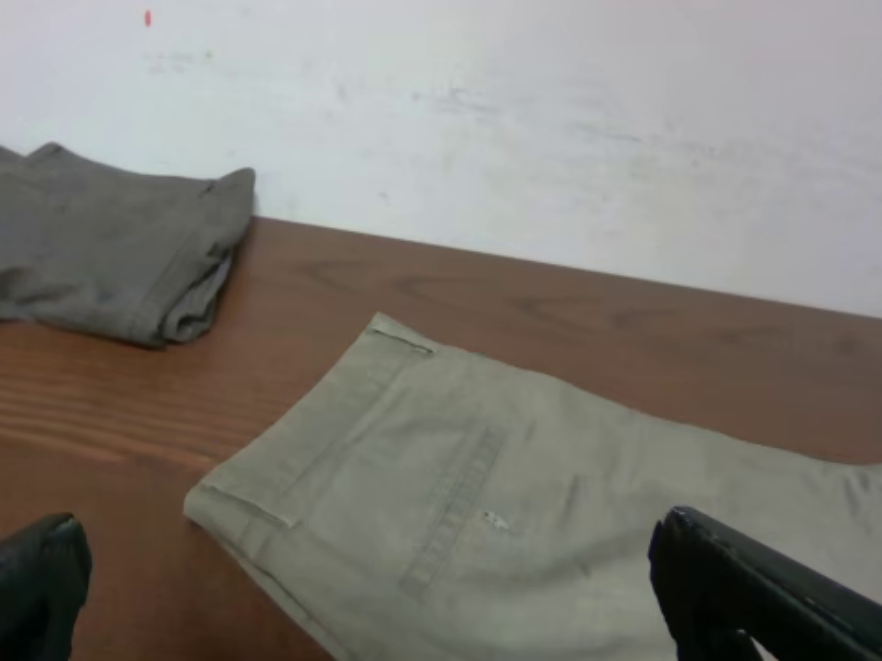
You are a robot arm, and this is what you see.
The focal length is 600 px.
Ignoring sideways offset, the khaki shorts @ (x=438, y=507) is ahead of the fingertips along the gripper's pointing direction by 17cm.
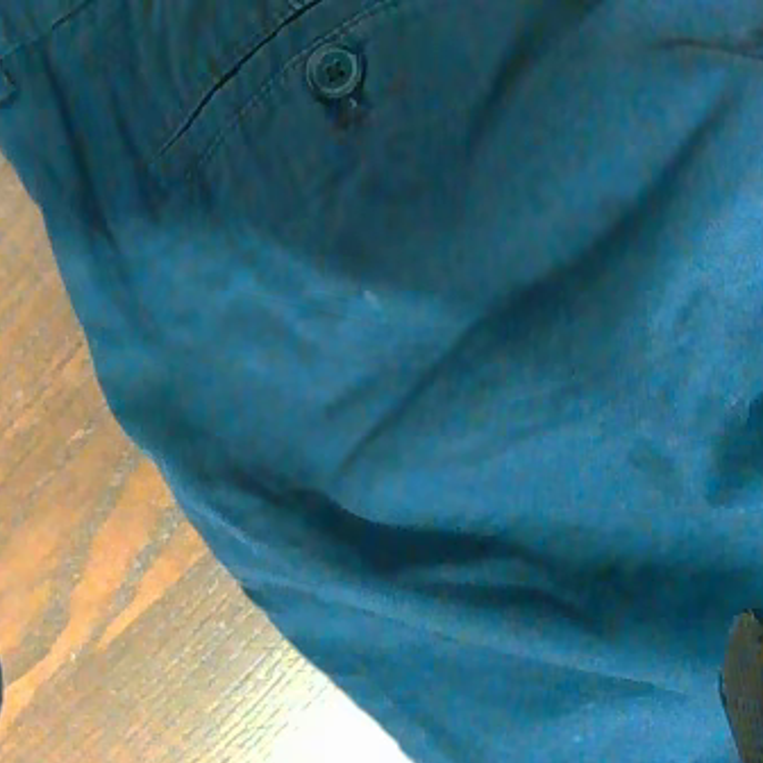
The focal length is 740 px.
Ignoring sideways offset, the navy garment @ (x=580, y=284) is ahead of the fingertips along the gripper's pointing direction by 11cm.
